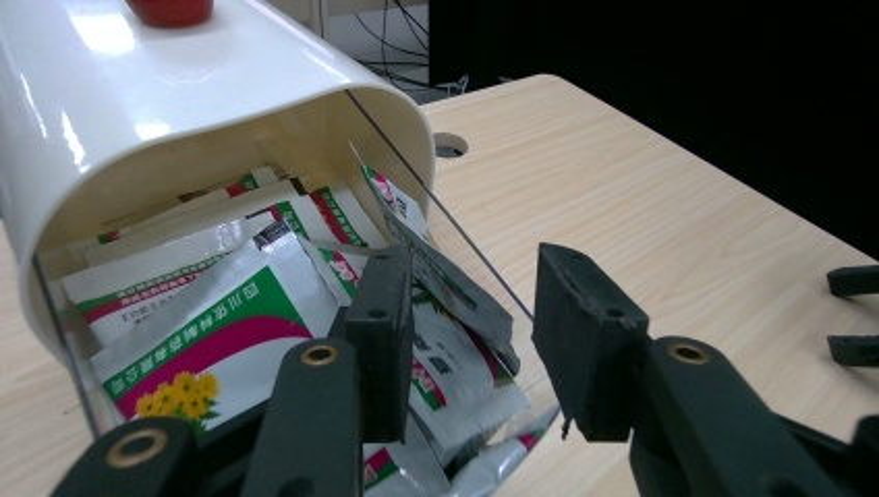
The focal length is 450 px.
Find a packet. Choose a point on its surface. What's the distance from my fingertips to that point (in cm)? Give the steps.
Where the fingertips would meet: at (478, 278), depth ≈ 11.4 cm
Packet: at (191, 367), depth ≈ 12.1 cm
Forward = object depth − fingertip depth = 12.1 − 11.4 = 0.7 cm
Right of the fingertips ≈ -7.7 cm
Down from the fingertips ≈ 2.5 cm
Distance = √(forward² + right² + down²) = √(0.7² + (-7.7)² + 2.5²) = 8.1 cm
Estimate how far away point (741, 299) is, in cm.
37.4
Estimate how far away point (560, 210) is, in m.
0.429
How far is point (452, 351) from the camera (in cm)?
15.0
